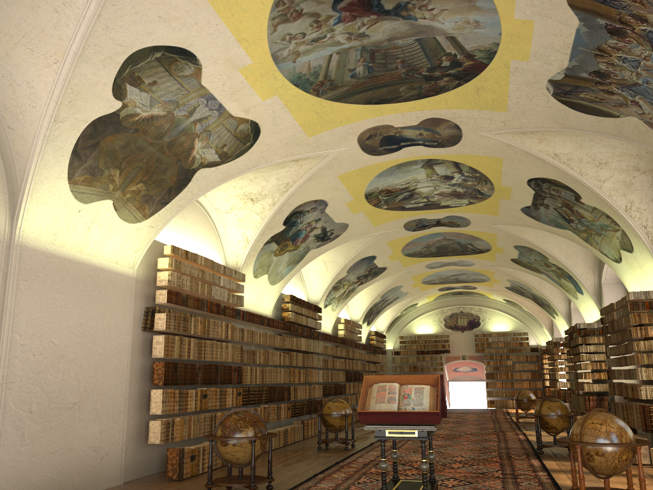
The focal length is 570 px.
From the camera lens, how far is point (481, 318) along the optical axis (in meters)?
38.6

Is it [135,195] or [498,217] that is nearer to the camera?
[135,195]

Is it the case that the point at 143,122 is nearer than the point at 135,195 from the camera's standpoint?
Yes

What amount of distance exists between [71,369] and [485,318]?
32666mm

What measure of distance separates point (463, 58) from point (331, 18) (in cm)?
253

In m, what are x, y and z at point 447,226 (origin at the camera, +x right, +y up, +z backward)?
(4.53, 1.13, -21.18)

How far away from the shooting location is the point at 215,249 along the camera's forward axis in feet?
51.2

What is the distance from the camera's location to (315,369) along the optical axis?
77.6 feet

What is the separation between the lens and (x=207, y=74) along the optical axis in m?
9.49

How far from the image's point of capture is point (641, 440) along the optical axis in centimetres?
833

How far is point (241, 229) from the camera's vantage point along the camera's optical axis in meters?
15.7

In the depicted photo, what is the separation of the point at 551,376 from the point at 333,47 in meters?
25.2

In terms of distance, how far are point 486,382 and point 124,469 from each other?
29.9m

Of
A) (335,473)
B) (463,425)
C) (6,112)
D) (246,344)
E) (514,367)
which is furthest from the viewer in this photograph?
(514,367)

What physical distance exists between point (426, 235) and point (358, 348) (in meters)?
9.18

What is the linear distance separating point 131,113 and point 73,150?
1.10 metres

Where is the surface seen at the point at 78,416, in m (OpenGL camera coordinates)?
(-4.30, -2.77, -9.80)

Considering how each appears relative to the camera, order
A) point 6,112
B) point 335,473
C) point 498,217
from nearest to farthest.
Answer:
point 6,112 → point 335,473 → point 498,217

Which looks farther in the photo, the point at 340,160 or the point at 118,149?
the point at 340,160

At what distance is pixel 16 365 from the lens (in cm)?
858

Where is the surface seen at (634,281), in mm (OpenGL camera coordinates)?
(8441, -678, -15511)

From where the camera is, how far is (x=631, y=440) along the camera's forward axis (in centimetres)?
812

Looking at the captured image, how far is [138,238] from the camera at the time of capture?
11505mm
